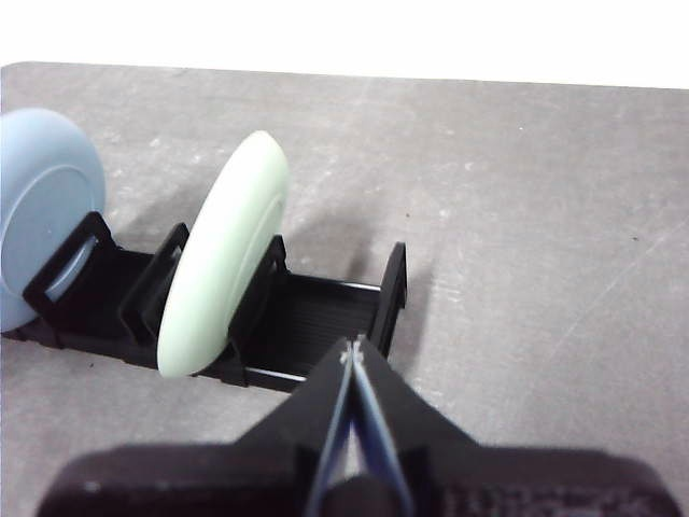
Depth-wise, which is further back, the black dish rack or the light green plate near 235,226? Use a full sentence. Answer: Between the black dish rack and the light green plate near 235,226, the more distant from the lens is the black dish rack.
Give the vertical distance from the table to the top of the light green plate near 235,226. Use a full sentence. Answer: Measured up from the table, the highest point of the light green plate near 235,226 is at 0.194 m.
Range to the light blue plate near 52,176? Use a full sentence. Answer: Seen from the camera, the light blue plate near 52,176 lies at a depth of 0.400 m.
